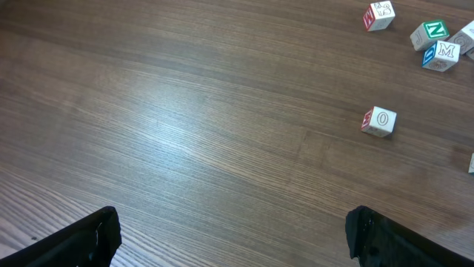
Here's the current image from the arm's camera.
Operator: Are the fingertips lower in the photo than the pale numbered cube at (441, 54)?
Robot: Yes.
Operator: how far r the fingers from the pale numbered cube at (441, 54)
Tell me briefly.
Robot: The gap is 0.427 metres.
